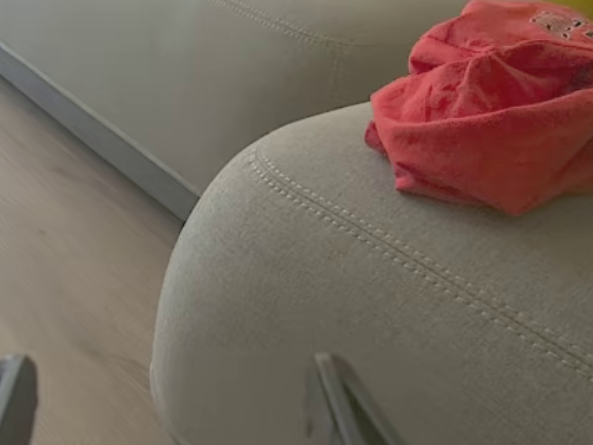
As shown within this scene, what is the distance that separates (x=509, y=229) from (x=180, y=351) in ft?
0.77

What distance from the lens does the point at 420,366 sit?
35.3 cm

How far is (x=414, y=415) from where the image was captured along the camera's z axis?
0.35m

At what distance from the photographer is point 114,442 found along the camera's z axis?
2.031 ft

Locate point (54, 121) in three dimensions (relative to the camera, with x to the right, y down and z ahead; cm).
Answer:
(-44.3, -18.7, 121.2)

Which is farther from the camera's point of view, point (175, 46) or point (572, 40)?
point (175, 46)

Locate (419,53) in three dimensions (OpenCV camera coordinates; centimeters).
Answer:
(6.8, -9.6, 41.4)

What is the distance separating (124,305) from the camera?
0.80 meters

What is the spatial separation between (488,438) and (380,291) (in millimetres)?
91

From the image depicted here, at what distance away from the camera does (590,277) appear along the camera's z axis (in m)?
0.36

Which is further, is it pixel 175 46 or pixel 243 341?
pixel 175 46

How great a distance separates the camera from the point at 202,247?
45.5 cm

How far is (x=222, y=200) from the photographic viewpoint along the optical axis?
1.492 feet

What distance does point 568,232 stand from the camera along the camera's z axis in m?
0.38

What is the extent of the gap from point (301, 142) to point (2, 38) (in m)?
0.92

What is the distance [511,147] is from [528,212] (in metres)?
0.04

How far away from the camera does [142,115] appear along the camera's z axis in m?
0.91

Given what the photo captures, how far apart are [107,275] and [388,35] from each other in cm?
43.7

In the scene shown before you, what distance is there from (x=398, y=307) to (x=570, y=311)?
3.14 inches

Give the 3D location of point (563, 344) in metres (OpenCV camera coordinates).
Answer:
(0.121, 0.057, 0.328)

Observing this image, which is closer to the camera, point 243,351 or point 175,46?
point 243,351
